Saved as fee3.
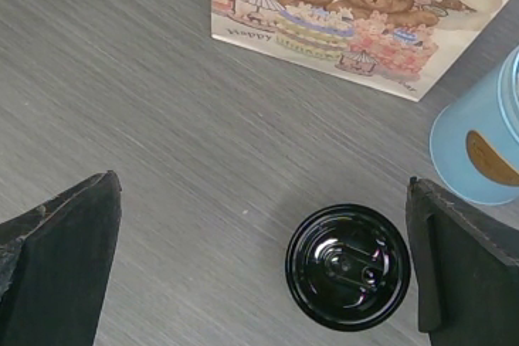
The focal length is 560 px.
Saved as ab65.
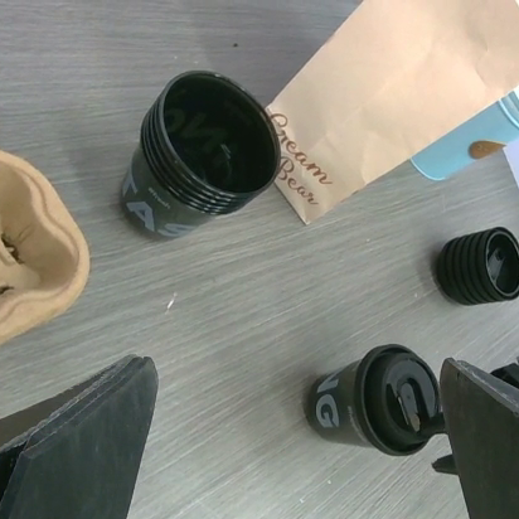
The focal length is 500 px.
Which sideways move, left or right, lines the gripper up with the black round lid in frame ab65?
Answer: Right
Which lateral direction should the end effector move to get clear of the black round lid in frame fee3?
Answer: Left
